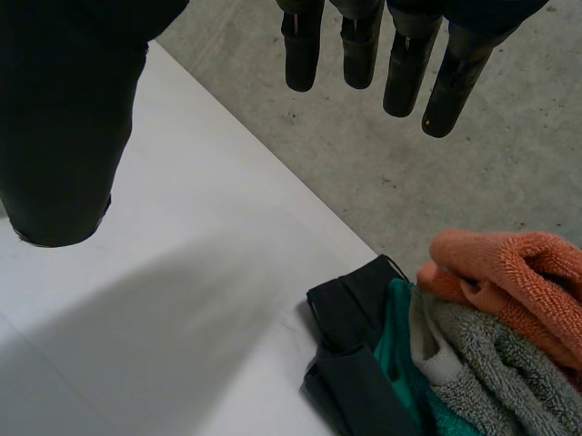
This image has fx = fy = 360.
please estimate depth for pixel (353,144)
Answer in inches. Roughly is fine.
25 in.
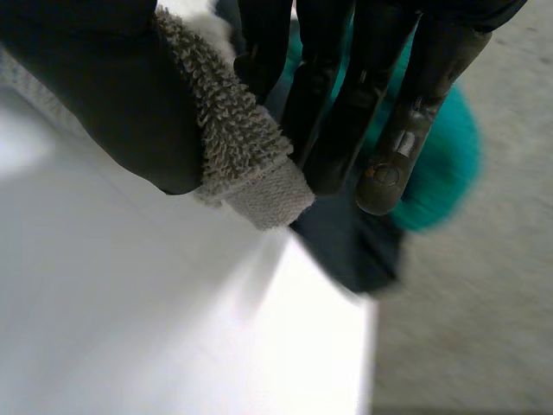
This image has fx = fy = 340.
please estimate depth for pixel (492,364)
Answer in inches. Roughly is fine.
33 in.
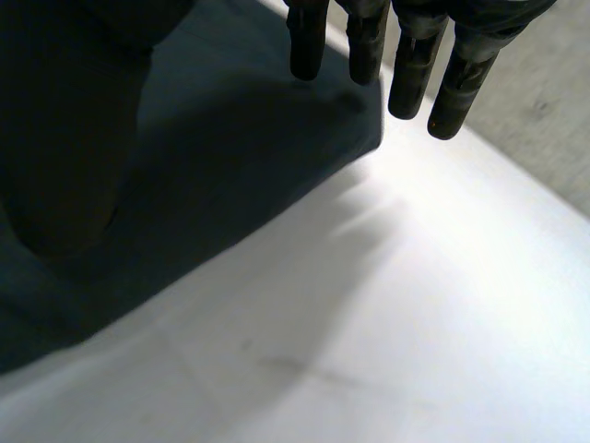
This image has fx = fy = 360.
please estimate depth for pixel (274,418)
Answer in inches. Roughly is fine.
5 in.
